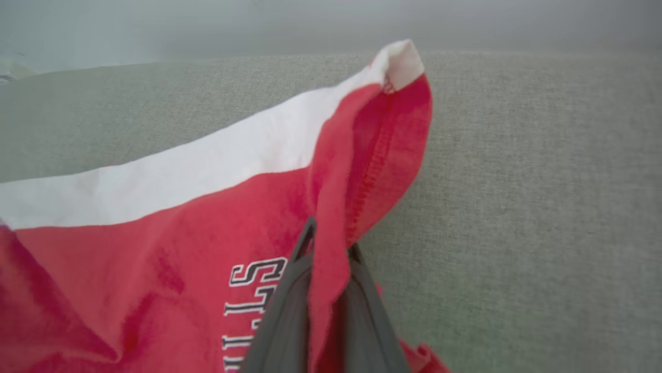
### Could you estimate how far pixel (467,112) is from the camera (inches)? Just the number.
5.7

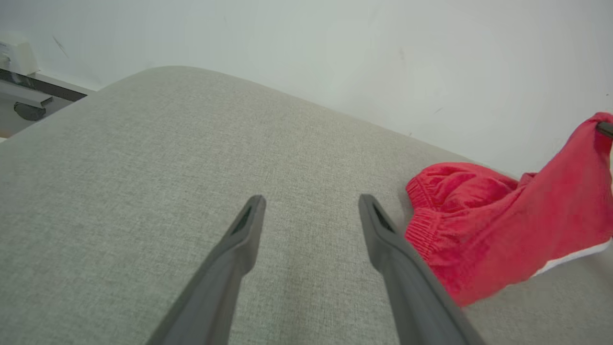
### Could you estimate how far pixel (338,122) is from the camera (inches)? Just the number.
13.6

